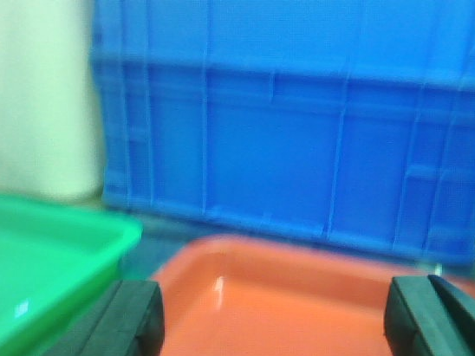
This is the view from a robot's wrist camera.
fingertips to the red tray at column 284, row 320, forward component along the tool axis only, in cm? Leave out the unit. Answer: 15.5
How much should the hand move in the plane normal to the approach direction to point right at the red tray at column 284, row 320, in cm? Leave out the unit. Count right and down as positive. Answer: 0.7, 12.6
